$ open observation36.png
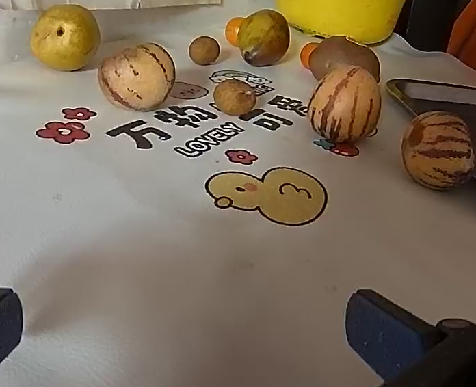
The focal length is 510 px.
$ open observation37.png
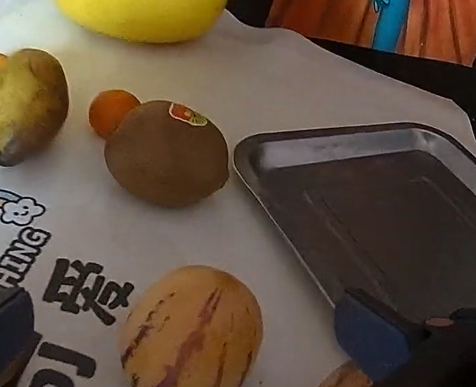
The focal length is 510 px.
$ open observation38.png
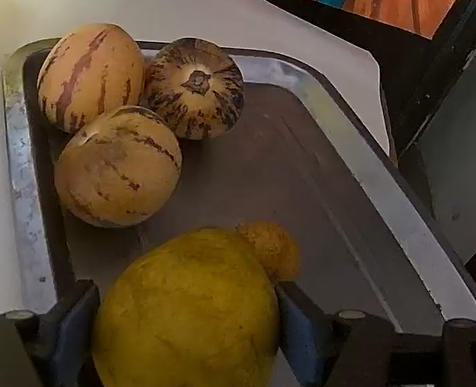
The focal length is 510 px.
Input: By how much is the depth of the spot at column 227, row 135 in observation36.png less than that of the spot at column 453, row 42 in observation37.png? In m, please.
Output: 0.711
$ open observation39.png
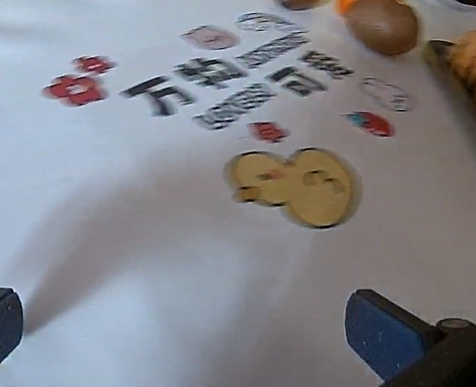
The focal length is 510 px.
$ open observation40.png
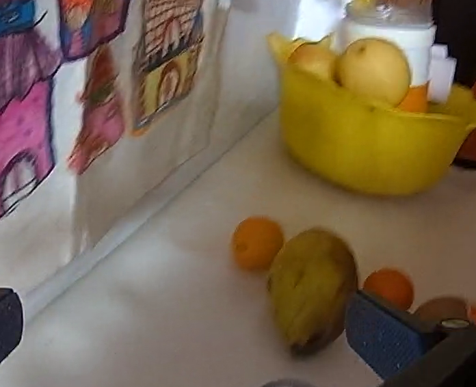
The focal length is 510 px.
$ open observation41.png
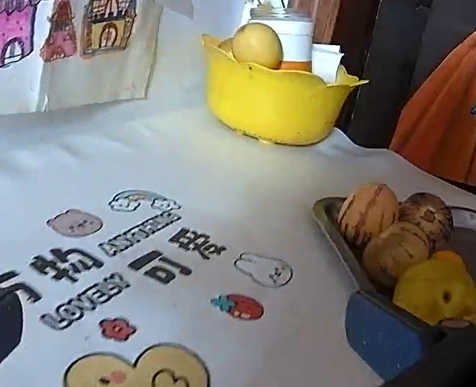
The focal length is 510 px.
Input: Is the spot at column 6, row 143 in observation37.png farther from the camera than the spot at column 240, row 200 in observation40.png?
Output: No
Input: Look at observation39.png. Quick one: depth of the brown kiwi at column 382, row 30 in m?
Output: 0.385
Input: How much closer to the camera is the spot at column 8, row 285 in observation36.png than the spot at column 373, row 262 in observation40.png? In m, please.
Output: 0.185
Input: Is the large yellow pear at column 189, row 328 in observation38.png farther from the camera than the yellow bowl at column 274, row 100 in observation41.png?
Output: No
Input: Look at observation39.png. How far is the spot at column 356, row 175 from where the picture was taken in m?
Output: 0.264
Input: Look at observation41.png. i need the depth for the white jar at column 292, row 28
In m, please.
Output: 0.573
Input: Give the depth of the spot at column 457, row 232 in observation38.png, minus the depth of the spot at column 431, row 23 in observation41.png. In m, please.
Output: 0.353
